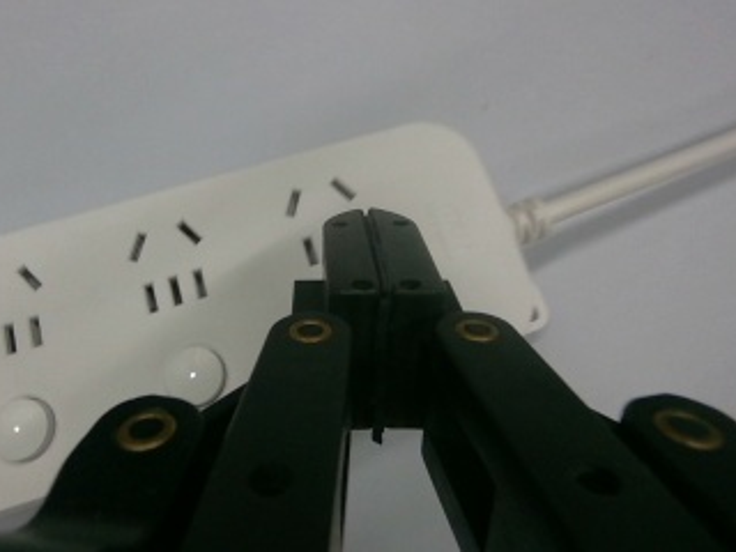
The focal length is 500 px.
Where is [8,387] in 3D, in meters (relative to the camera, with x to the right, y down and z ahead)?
(-0.087, 0.027, 0.113)

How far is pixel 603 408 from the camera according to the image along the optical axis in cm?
15.7

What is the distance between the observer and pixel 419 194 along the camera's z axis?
13.8 cm

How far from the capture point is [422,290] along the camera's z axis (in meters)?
0.084

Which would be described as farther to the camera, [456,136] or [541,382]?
[456,136]

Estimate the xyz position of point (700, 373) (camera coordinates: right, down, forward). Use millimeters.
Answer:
(103, 30, 162)

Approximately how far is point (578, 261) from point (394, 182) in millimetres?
72

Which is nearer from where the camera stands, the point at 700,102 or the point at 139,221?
the point at 139,221

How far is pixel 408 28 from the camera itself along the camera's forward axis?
19.3cm

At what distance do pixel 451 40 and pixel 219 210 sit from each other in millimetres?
119

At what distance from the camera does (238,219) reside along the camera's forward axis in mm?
130

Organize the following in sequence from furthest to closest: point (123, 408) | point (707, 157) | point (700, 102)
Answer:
point (700, 102) → point (707, 157) → point (123, 408)

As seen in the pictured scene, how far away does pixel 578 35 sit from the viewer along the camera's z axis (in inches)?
7.74

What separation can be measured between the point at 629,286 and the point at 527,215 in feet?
0.157

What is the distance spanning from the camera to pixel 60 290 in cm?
12.0

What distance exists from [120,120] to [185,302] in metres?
0.091

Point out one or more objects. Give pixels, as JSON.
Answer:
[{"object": "cord", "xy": [649, 173]}]

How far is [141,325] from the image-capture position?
120mm
